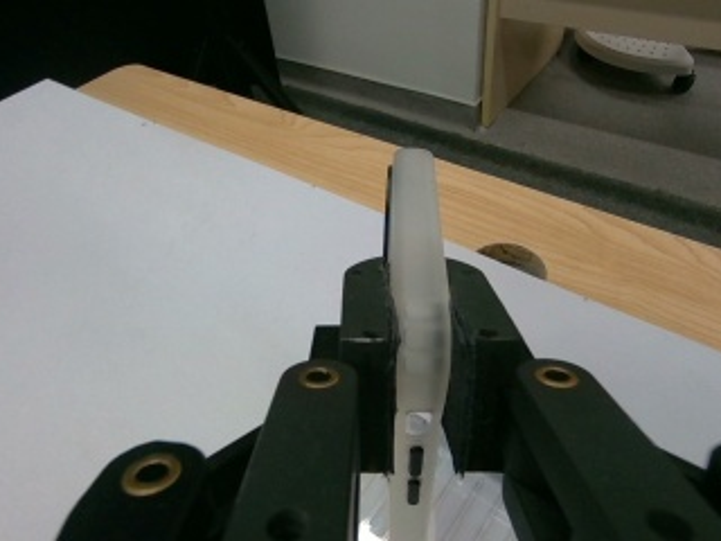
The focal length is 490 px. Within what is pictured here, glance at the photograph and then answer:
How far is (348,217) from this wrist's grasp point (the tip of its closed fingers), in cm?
22.6

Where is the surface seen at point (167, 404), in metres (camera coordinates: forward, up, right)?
(0.252, -0.069, -0.098)

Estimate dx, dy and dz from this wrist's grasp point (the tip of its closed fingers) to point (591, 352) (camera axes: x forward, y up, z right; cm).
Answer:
(13.0, -3.5, 10.5)

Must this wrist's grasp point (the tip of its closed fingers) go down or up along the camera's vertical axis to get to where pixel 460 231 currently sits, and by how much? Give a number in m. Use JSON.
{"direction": "up", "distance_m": 0.034}

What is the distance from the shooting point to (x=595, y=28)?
1113 mm

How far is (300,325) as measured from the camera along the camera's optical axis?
0.907 ft

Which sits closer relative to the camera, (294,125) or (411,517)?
(411,517)

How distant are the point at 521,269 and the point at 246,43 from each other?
55.54 inches

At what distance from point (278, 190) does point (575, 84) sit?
154.1 cm

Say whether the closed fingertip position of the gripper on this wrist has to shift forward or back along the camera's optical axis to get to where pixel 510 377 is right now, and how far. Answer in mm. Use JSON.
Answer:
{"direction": "back", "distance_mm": 37}

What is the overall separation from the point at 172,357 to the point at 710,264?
32.3 centimetres

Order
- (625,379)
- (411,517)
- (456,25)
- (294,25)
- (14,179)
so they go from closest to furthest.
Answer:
(411,517) < (625,379) < (14,179) < (456,25) < (294,25)

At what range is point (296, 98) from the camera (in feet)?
5.763

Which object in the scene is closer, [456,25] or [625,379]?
[625,379]

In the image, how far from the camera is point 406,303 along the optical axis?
8.5cm

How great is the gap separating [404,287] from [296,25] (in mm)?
1760

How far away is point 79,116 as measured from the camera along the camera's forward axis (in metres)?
0.484

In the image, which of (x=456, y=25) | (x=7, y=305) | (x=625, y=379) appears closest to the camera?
(x=625, y=379)

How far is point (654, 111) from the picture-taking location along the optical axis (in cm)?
142.7

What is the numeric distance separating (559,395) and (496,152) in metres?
1.433

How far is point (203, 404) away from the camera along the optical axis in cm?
24.9

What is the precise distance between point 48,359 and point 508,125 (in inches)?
56.65

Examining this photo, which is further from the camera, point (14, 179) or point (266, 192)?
point (14, 179)

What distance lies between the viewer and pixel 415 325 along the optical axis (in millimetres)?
82

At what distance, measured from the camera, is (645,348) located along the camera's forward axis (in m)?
0.240

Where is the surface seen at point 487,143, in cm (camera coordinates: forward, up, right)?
(142.5, 37.3, 37.4)

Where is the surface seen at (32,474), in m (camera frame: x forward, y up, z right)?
(0.235, -0.098, -0.157)
